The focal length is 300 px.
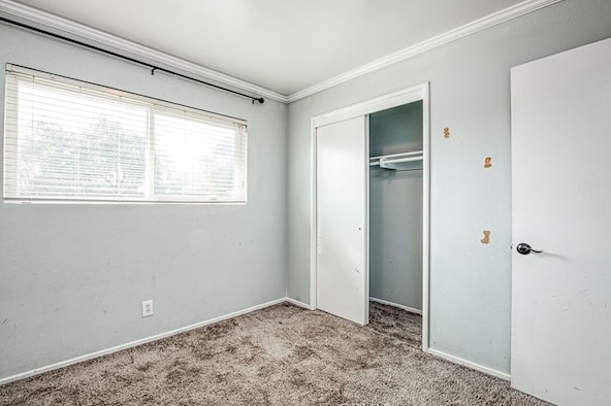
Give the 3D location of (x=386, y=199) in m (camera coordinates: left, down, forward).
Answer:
(-0.98, -0.05, 3.71)

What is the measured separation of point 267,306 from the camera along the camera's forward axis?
347 cm

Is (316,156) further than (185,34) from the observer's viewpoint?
Yes

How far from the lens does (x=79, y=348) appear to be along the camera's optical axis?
2216 mm

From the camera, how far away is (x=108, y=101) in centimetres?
236

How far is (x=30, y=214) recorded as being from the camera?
2.03m

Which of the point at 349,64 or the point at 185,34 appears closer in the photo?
the point at 185,34

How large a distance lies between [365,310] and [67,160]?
9.16 feet

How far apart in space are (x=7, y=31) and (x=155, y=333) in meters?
2.43

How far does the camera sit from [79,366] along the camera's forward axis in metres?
2.16

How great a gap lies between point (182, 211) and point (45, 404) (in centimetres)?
153

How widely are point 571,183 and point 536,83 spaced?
25.2 inches

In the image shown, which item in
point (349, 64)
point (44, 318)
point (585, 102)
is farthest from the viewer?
point (349, 64)

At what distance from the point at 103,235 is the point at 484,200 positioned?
9.26ft

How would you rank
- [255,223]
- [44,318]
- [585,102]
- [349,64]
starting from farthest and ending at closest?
[255,223] > [349,64] > [44,318] > [585,102]

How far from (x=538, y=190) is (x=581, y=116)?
0.45 m

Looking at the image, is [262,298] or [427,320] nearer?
[427,320]

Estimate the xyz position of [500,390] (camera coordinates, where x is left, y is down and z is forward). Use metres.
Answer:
(-1.22, 1.17, 1.93)

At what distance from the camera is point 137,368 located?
2158mm

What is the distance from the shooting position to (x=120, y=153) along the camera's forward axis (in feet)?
7.90

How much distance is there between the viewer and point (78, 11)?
2.03 m

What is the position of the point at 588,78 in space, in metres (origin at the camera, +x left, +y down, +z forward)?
(-1.57, -0.69, 1.69)

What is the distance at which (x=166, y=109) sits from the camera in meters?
2.68
